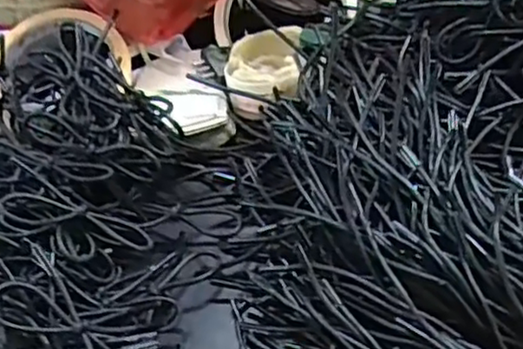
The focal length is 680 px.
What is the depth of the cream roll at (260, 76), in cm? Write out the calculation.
Edges: (260, 31), (260, 117)
Physical size ≈ 5.0 cm
Apparent size = 117 − 31 = 86 px
Depth = focal length × physical size / apparent size = 680 × 5.0 / 86 = 39.5 cm
